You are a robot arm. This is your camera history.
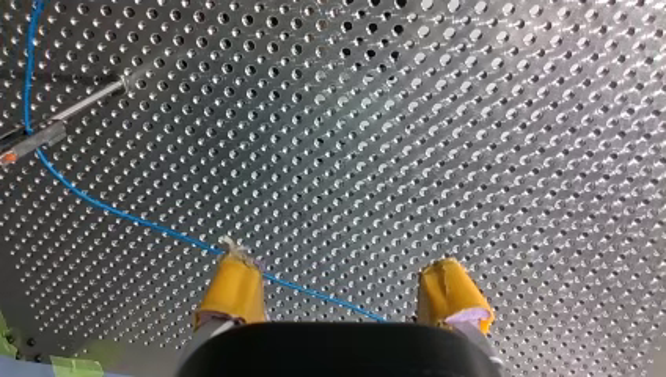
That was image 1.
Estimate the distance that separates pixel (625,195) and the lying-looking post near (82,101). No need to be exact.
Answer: ~45 centimetres.
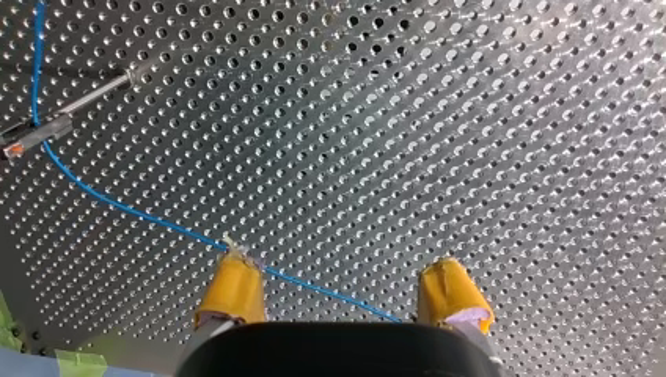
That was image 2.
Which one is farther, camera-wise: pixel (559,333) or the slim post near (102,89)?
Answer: Pixel (559,333).
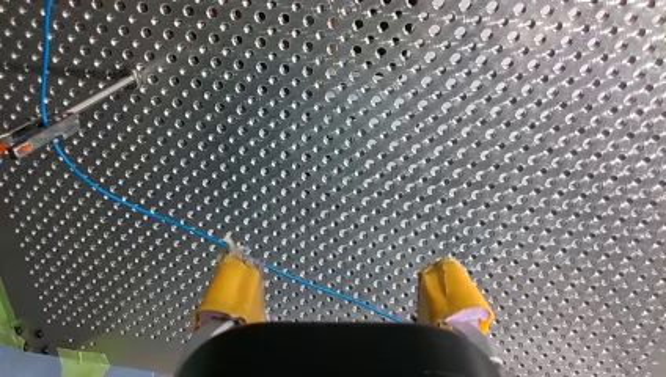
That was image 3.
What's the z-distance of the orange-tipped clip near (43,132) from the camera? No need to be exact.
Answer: ~30 centimetres.
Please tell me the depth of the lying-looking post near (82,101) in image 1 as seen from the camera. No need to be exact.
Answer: ~36 centimetres.
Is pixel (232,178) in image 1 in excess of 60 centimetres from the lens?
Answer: No.
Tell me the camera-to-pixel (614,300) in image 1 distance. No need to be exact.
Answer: ~46 centimetres.
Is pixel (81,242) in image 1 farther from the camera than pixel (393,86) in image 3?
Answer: Yes.
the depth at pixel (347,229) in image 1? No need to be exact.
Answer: ~46 centimetres.
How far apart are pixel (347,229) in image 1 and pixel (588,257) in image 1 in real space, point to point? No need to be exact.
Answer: ~22 centimetres.
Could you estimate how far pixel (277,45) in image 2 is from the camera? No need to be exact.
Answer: ~39 centimetres.
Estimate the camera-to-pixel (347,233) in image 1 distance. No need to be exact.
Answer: ~46 centimetres.
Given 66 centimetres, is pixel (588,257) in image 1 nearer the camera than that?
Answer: Yes.
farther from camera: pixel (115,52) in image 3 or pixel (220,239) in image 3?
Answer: Pixel (220,239) in image 3.
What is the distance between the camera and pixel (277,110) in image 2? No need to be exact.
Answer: ~41 centimetres.
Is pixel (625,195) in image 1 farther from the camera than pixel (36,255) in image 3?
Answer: No.
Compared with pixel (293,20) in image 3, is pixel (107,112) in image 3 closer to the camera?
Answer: No.
